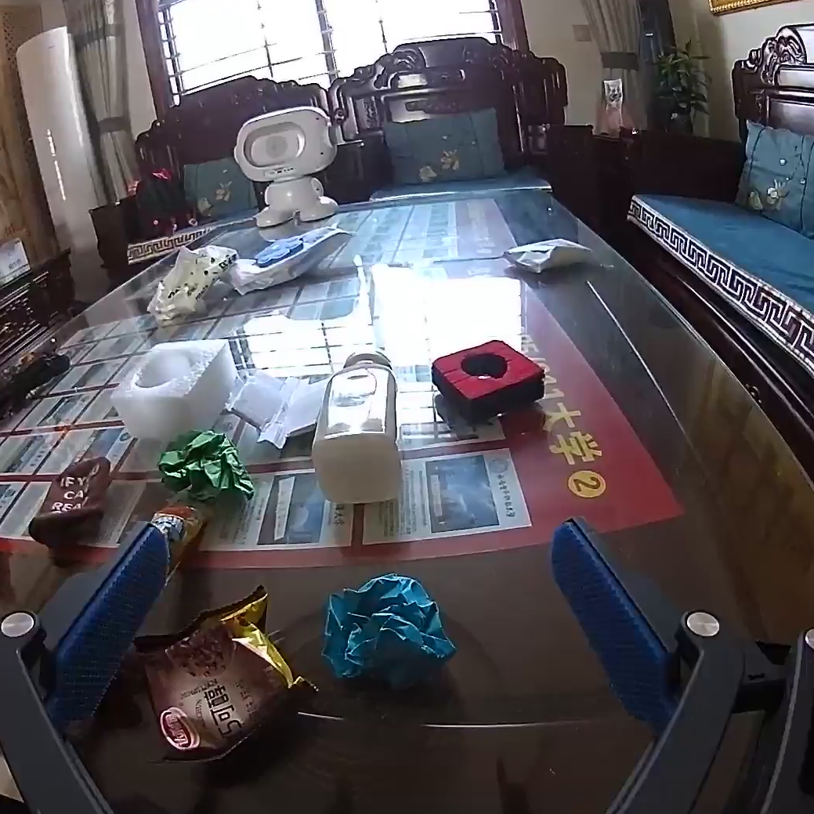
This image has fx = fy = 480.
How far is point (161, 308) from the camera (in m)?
0.655
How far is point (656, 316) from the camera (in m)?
0.446
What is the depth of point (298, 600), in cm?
24.2
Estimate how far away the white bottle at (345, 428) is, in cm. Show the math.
Actual size: about 4.8 cm
Opposite edges: (316, 430), (396, 426)
Apparent size = sqrt((396 - 316)^2 + (430 - 426)^2) = 80 px
Depth = focal length * actual size / apparent size = 480 * 4.8 / 80 = 28.8 cm
